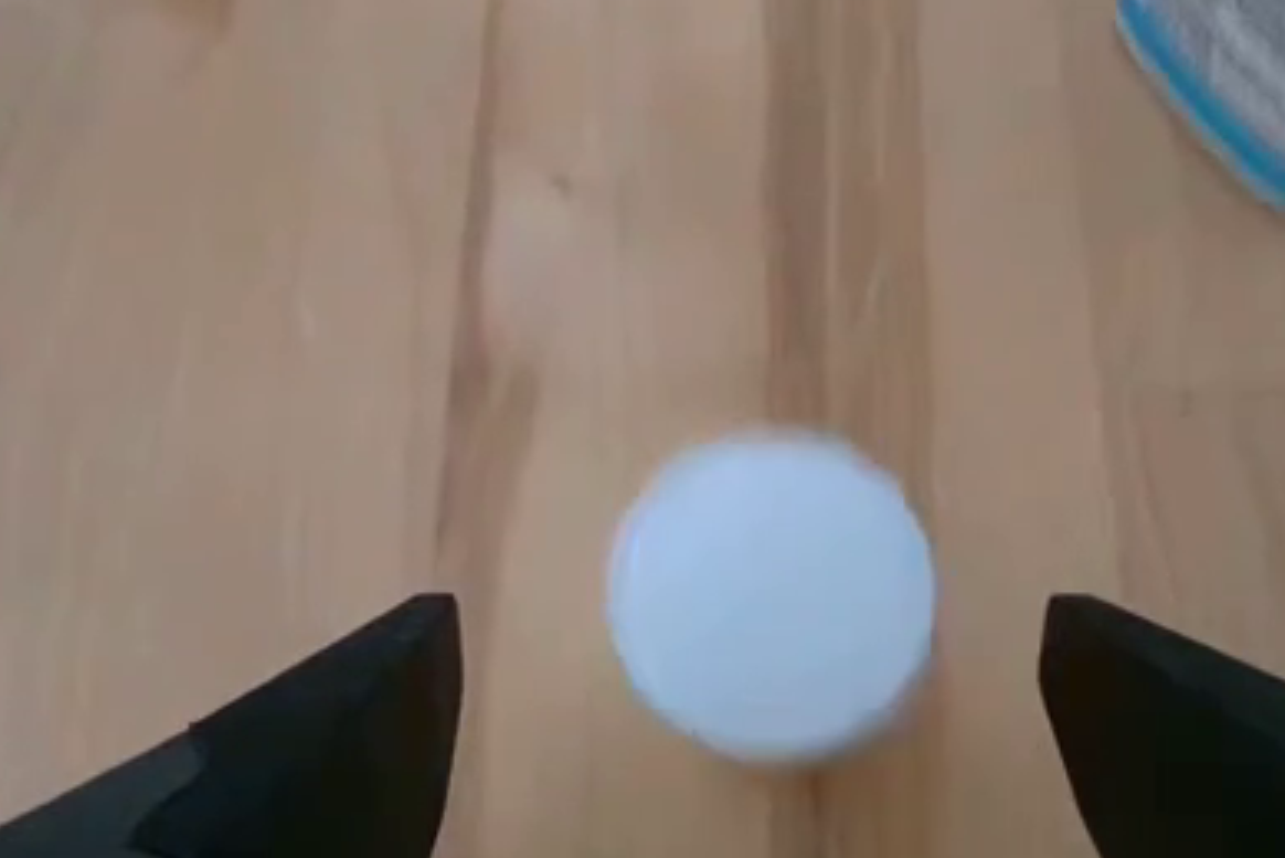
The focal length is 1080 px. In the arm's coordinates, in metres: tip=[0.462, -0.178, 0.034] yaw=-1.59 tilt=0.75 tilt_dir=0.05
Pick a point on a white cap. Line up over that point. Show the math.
White cap: pixel (770, 591)
Going straight down, the gripper lands at: (747, 657)
Offset right in the picture: about 0.001 m
Offset up in the picture: about -0.001 m
Picture right, in the arm's axes = (cos(yaw), sin(yaw)) = (cos(-1.59), sin(-1.59)) = (-0.019, -1.000)
Picture up, in the arm's axes = (-sin(yaw), cos(yaw)) = (1.000, -0.019)
Move = offset right * picture right + offset up * picture up = 0.001 * (-0.019, -1.000) + (-0.001) * (1.000, -0.019) = (-0.001, -0.001) m
New position = tip + move = (0.462, -0.178) + (-0.001, -0.001) = (0.461, -0.179) m
Distance to move = sqrt((-0.001)^2 + (-0.001)^2) = 0.001 m
Lined up before moving (within 0.02 m)? 0.001 < 0.02, so yes
